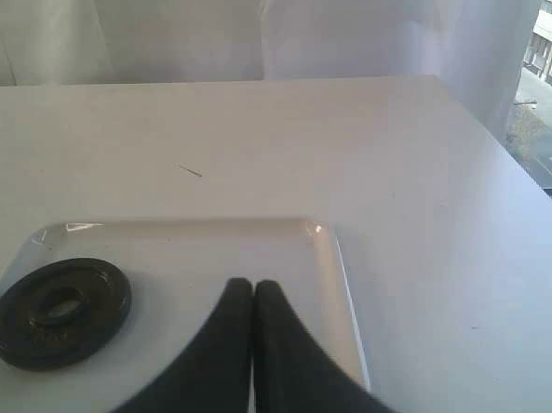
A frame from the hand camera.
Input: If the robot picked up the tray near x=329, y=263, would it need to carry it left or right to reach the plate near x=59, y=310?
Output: left
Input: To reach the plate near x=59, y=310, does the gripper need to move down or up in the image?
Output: down
